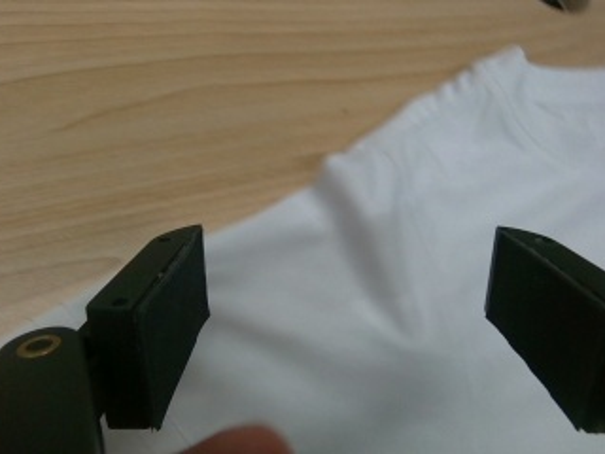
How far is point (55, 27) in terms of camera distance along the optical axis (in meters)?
0.145

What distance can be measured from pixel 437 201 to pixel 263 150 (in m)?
0.067

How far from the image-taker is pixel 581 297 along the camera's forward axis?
66mm

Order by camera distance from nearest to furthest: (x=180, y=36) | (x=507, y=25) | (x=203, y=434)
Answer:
1. (x=203, y=434)
2. (x=180, y=36)
3. (x=507, y=25)

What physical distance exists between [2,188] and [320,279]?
0.097 meters

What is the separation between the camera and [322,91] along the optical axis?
16.0cm

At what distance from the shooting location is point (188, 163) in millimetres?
136

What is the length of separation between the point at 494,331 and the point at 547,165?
82mm

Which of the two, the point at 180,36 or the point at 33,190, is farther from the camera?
the point at 180,36

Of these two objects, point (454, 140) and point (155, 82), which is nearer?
point (155, 82)

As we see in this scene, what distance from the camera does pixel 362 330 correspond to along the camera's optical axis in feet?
0.416

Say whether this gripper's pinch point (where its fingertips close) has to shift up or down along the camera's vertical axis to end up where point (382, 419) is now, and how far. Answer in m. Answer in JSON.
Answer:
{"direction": "down", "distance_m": 0.048}

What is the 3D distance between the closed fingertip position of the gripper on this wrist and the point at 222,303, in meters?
0.039

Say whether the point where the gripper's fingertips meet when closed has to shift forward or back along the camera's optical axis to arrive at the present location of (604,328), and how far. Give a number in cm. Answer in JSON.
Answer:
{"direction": "back", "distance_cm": 5.1}

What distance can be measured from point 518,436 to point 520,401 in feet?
0.033

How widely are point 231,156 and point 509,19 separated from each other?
16.7 centimetres

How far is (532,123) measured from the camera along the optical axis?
0.180 m

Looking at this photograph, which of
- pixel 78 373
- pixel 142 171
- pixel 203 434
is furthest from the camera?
pixel 142 171

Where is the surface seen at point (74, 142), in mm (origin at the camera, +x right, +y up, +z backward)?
(-71, 26, -130)

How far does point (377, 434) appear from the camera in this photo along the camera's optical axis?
11.6 centimetres

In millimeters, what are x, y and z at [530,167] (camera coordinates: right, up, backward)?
(96, 25, -169)

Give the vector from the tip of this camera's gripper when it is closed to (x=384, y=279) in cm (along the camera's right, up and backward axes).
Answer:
(1.5, -1.0, -2.2)

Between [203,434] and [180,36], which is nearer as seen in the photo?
[203,434]

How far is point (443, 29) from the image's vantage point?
0.626 ft

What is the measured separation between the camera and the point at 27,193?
12.1 centimetres

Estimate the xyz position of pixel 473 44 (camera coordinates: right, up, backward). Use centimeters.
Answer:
(8.1, 8.6, -19.2)

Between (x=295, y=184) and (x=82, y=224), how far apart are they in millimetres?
67
